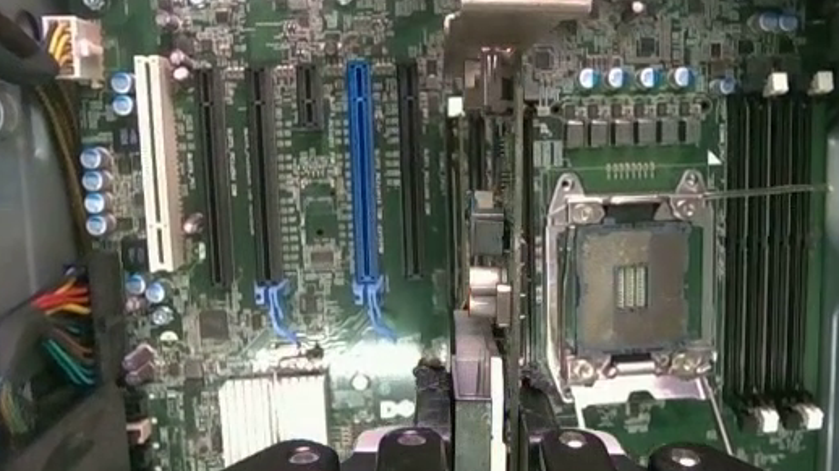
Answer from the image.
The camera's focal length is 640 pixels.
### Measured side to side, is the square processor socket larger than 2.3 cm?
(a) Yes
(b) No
a

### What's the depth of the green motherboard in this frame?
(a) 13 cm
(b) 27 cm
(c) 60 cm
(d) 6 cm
b

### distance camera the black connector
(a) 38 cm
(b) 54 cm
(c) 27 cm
c

